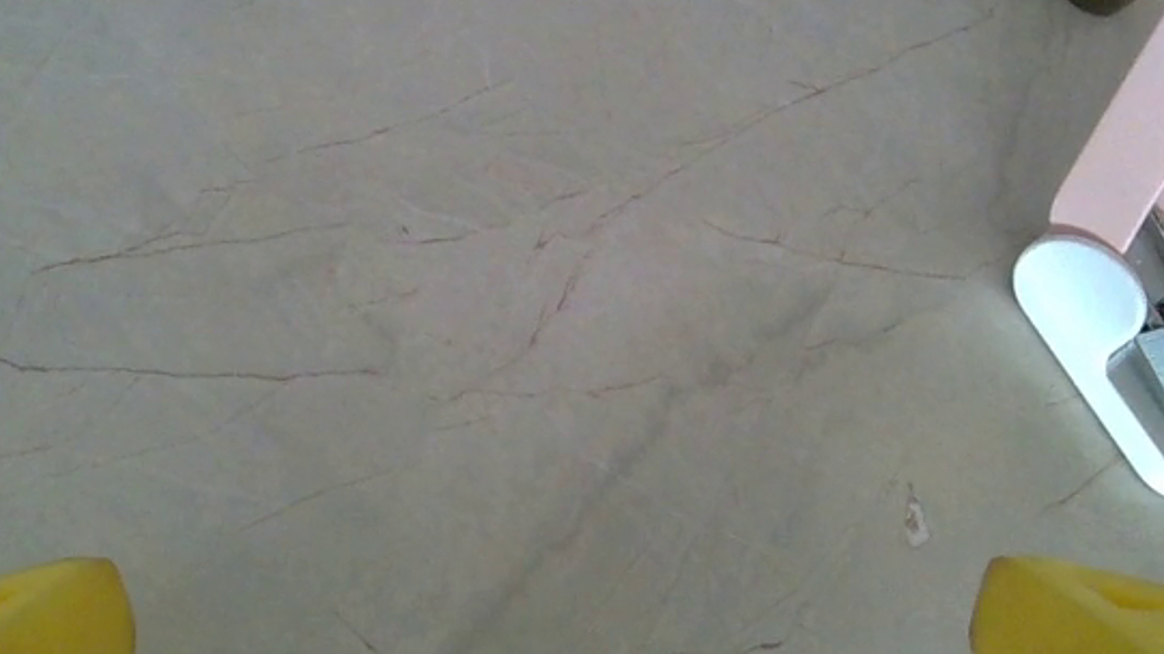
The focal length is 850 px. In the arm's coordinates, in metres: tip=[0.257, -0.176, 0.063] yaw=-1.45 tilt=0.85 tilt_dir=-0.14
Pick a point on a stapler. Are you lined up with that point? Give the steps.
Stapler: pixel (1158, 130)
Going straight down, the gripper lands at: (467, 604)
Gap right in the image ≈ 0.115 m
Gap up in the image ≈ 0.079 m
Image right, in the arm's axes = (cos(yaw), sin(yaw)) = (cos(-1.45), sin(-1.45)) = (0.121, -0.993)
Image up, in the arm's axes = (-sin(yaw), cos(yaw)) = (0.993, 0.121)
Move = gap right · image right + gap up · image up = 0.115 · (0.121, -0.993) + 0.079 · (0.993, 0.121) = (0.092, -0.105) m
Target = tip + move = (0.257, -0.176) + (0.092, -0.105) = (0.349, -0.281) m
Length of the move = √(0.092² + (-0.105)²) = 0.140 m
Lined up (within 0.02 m)? 0.140 ≥ 0.02, so no
